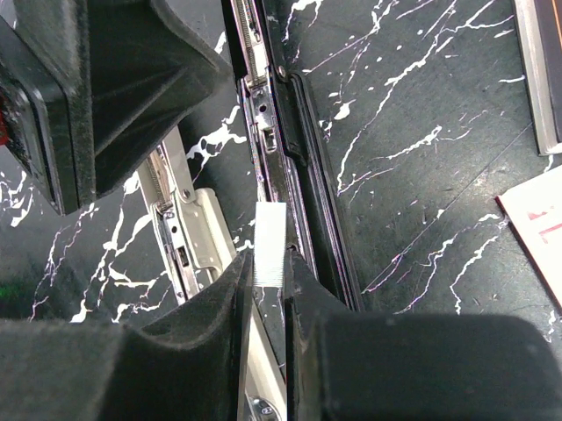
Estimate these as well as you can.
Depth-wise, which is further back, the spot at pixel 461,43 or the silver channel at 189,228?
the silver channel at 189,228
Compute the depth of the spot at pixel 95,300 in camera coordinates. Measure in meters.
0.268m
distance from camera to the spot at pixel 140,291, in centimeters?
25.0cm
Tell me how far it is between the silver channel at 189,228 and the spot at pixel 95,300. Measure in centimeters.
11.9cm
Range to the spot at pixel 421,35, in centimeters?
17.9cm
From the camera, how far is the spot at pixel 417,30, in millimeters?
180mm
